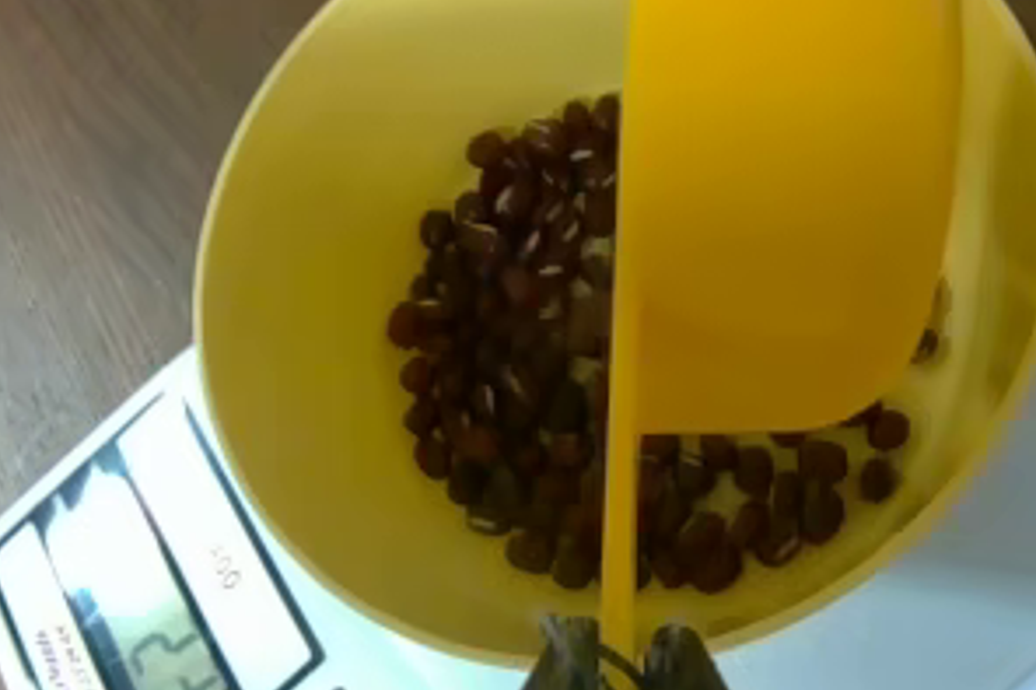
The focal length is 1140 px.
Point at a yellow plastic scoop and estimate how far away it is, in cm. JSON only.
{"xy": [796, 33], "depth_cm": 10.8}
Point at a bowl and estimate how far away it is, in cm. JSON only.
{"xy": [467, 33], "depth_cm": 19.1}
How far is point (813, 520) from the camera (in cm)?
16.6
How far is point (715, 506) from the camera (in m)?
0.18
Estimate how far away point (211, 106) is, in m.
0.29
